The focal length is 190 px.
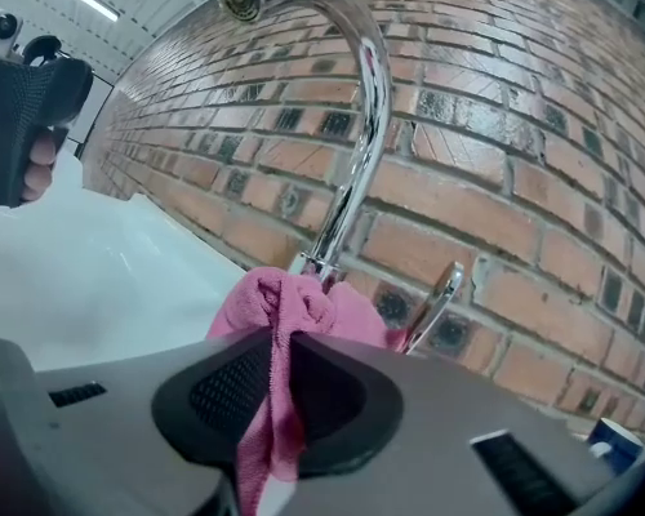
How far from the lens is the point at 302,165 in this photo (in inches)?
9.32

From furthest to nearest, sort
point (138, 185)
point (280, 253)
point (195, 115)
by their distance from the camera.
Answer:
point (138, 185)
point (195, 115)
point (280, 253)

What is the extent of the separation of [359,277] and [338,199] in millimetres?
98

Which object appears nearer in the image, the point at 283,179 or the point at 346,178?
the point at 346,178

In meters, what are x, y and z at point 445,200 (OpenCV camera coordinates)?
(0.132, -0.056, 0.191)

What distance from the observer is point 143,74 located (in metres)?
0.62

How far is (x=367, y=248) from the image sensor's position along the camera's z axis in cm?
21.1

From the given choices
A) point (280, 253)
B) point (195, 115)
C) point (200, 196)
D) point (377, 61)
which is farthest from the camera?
point (195, 115)

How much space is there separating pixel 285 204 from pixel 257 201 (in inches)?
1.80

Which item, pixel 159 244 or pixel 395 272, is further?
pixel 159 244

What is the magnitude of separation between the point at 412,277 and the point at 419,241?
37 mm

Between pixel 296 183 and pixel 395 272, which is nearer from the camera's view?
pixel 395 272

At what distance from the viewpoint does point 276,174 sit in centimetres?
24.7

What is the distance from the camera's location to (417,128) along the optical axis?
200 millimetres

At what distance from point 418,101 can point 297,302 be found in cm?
27.8

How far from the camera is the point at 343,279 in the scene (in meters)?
0.22

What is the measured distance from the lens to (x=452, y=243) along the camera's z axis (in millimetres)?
188

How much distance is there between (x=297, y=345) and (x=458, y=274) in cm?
17.3

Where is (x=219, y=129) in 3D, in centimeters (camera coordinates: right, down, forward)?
(-18.9, -24.6, 29.0)

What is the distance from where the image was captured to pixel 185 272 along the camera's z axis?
0.769ft

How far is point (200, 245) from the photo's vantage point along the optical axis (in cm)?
26.4

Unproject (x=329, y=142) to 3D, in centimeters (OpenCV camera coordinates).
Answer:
(1.4, -14.8, 22.8)

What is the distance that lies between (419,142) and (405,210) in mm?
86
